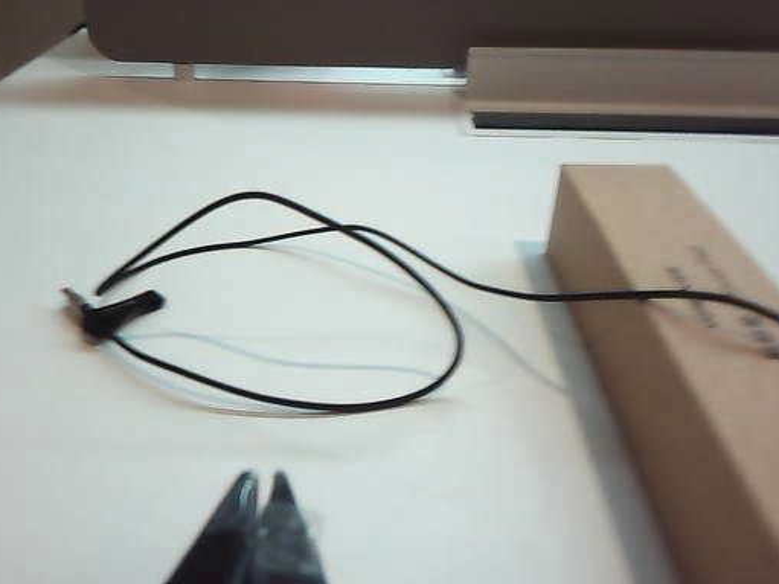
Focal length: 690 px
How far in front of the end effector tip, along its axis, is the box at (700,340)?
0.156 m.
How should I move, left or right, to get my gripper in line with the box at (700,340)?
Right.
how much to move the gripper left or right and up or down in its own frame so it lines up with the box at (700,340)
Right by 0.155 m / down by 0.097 m.
